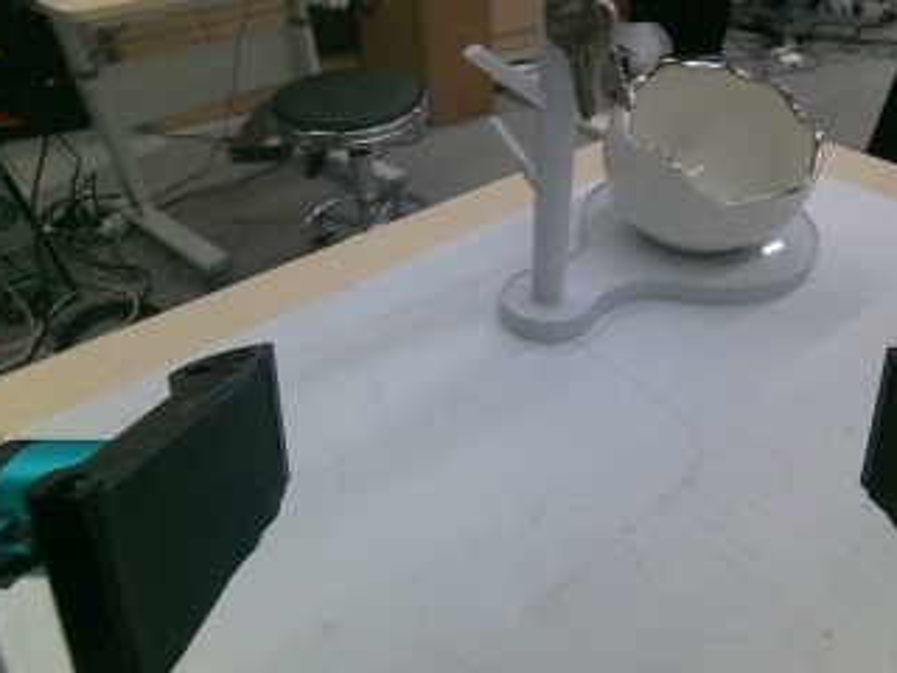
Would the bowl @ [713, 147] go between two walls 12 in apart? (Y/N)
Y
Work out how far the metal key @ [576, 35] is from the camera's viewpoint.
10.2 in from the camera.
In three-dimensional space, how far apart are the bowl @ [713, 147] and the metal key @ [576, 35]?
Approximately 8.2 in.
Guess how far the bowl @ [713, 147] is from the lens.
I'd estimate 17.0 in.
